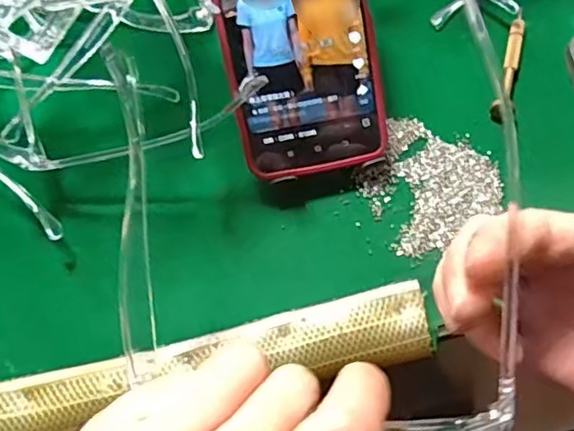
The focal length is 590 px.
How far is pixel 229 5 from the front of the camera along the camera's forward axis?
0.308 metres

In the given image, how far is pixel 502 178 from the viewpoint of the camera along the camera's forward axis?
34.0cm

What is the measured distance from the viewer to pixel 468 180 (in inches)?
13.42

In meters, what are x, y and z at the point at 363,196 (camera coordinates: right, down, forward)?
(0.047, -0.011, 0.344)

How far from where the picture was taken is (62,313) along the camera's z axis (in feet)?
1.105

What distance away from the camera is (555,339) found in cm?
22.2

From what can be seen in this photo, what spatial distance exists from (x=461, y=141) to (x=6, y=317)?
276mm

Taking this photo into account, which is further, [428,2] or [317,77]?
[428,2]

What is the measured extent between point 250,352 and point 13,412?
18.2 centimetres

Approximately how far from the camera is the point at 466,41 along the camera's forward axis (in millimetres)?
376

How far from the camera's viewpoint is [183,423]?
0.572 feet

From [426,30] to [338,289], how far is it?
188 millimetres

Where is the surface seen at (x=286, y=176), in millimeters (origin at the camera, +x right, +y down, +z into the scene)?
(2, -22, 333)

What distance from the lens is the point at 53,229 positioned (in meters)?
0.331

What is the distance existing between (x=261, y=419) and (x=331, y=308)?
146mm

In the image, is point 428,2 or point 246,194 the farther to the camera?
point 428,2

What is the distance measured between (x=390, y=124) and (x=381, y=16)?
0.295 ft

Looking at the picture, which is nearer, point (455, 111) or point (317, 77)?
point (317, 77)

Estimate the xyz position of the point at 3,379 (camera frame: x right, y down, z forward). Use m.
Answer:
(-0.144, 0.085, 0.322)

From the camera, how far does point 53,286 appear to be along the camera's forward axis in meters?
0.343

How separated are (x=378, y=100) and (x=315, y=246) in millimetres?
90
